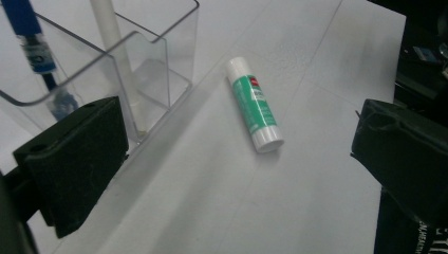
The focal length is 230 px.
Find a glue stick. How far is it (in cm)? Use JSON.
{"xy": [267, 140], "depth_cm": 18.8}
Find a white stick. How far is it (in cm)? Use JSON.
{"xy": [106, 12], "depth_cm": 14.7}
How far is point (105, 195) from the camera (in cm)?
16.8
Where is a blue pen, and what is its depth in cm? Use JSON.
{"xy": [45, 67], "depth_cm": 12.6}
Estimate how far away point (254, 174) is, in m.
0.20
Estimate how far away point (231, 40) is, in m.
0.28
